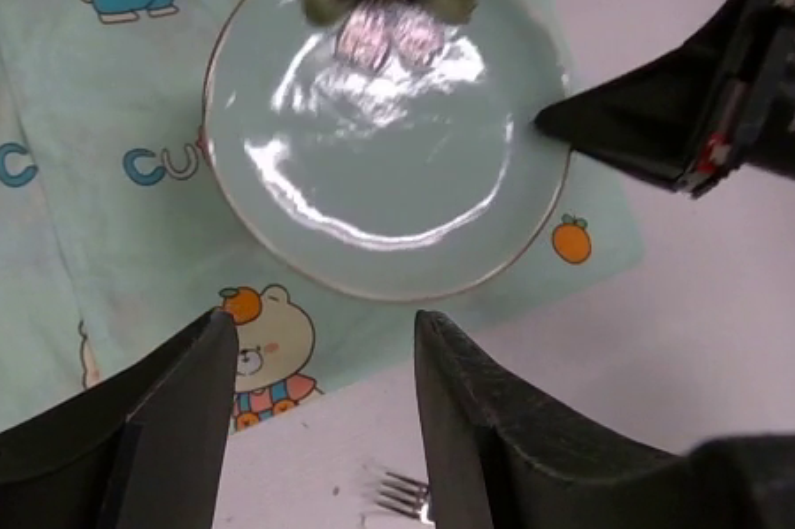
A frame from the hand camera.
Input: How far away does the cloth at column 2, row 206 sit from the point where this was shot (cm)?
Output: Approximately 40.5 cm.
Input: Give the lateral move that would center the gripper on the cloth at column 2, row 206. (in cm)
Output: Maybe 19.7 cm left.
